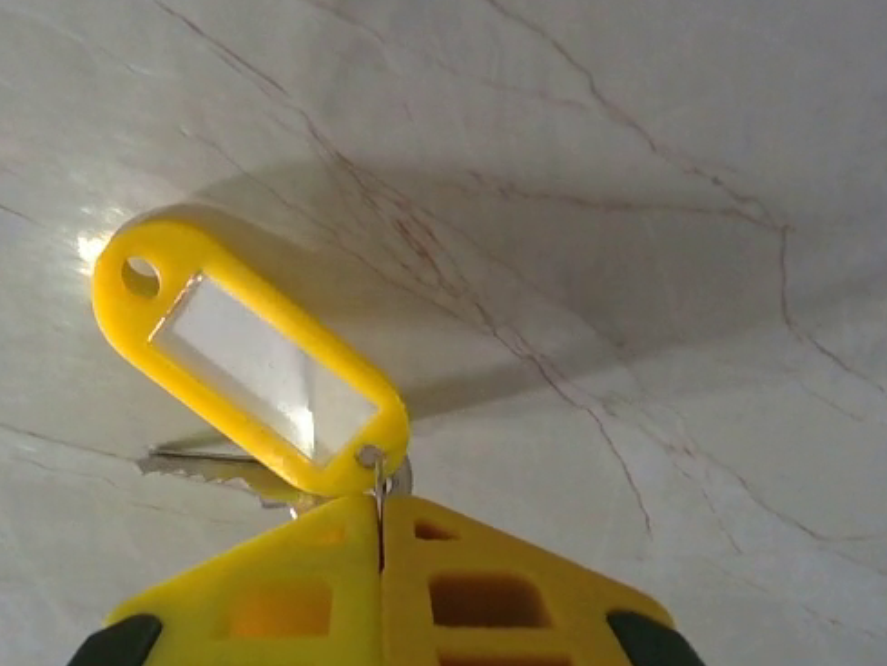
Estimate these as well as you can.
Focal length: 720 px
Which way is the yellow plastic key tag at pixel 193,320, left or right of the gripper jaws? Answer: left
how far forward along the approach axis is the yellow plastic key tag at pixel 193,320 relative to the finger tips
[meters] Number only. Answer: 0.018
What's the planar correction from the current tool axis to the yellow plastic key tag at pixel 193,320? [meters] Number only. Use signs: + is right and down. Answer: (-0.026, -0.022)
